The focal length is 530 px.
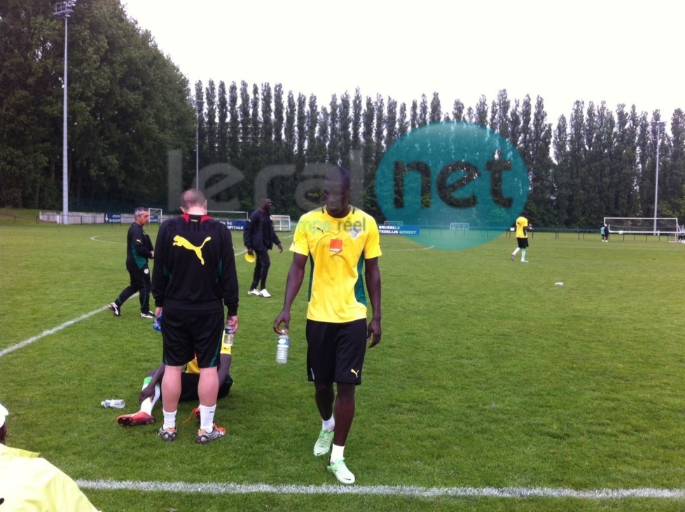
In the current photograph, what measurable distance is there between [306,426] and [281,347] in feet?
2.87

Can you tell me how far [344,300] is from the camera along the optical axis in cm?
376

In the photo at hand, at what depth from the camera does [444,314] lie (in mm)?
9758

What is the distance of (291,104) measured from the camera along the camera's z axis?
74.9 meters

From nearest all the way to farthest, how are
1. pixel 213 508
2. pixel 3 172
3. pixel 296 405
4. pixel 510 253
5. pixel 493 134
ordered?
pixel 213 508 → pixel 296 405 → pixel 510 253 → pixel 3 172 → pixel 493 134

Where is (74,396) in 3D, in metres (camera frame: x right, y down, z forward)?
(-2.64, 1.38, 5.24)

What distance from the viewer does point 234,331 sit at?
4.56 metres

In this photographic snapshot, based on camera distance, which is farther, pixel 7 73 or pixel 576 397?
pixel 7 73

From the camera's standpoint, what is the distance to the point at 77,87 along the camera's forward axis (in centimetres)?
4366

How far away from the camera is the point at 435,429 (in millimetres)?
4566

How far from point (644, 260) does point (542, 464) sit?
70.3ft

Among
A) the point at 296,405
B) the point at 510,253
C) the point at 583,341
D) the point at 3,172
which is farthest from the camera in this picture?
the point at 3,172

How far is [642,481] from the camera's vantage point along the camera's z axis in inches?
145

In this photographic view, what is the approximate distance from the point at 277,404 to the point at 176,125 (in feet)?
205

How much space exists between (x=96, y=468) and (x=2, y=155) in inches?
1908

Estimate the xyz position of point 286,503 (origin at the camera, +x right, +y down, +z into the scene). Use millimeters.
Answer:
(-352, 1569, 3367)

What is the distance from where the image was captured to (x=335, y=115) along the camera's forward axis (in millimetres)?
74625

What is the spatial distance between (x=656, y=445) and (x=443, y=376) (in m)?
2.27

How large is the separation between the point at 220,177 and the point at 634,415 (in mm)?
67173

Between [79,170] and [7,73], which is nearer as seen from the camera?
[7,73]

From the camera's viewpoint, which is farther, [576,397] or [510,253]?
[510,253]

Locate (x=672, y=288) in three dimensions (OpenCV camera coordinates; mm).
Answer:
(8370, 817, 13484)

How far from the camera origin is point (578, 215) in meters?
69.9
